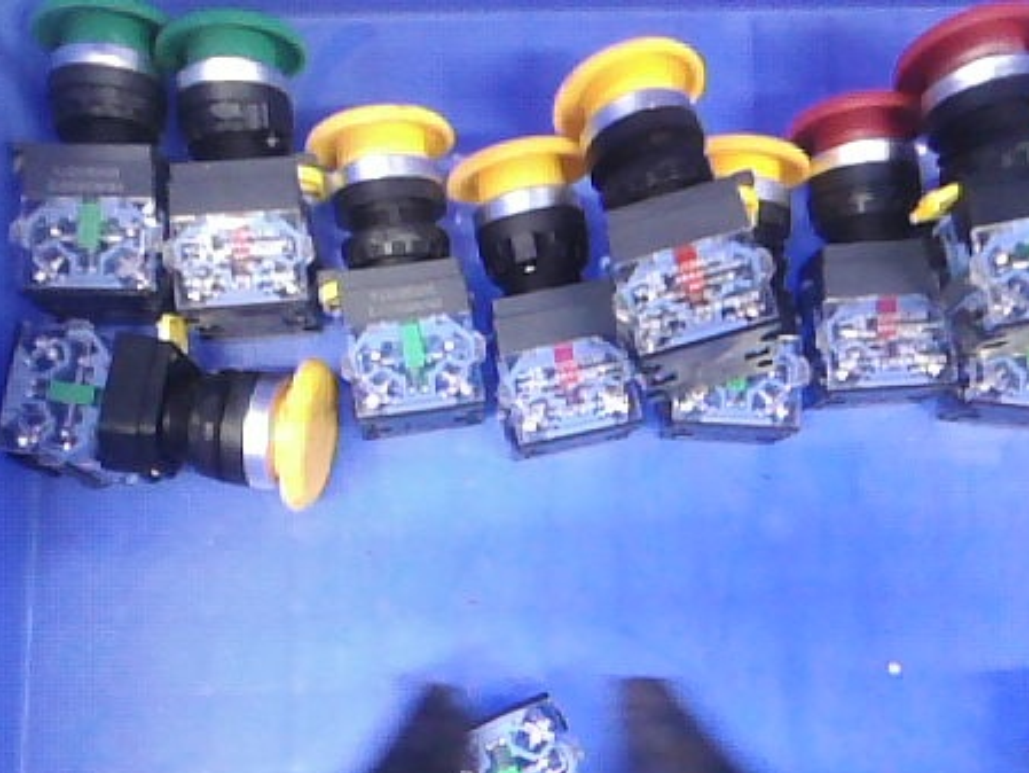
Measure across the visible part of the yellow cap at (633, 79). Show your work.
Actual size ≈ 3.7 cm
Endpoints: (555, 108), (699, 55)
Apparent size = √((699 − 555)² + (108 − 55)²) = 153 px
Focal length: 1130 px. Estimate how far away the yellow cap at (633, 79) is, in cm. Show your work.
Distance from the camera = focal length × actual size ÷ apparent size = 1130 × 3.7 ÷ 153 = 27.3 cm
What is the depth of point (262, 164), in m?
0.283
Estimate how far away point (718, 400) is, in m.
0.284
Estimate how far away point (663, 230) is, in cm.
25.9
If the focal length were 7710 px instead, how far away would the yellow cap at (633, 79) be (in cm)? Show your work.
Distance from the camera = focal length × actual size ÷ apparent size = 7710 × 3.7 ÷ 153 = 186.5 cm
